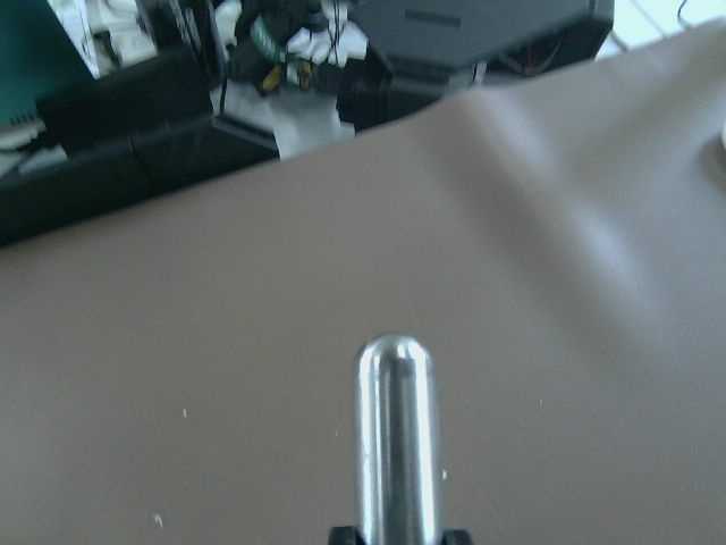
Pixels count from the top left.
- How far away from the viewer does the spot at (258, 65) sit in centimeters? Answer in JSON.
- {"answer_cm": 59}
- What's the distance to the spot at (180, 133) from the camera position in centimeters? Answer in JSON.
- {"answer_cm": 41}
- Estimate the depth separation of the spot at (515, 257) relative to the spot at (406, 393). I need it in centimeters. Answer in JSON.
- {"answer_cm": 27}
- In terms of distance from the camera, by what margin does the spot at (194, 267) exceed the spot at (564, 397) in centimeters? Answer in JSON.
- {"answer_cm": 6}
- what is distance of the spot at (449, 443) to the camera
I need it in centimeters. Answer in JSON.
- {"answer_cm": 34}
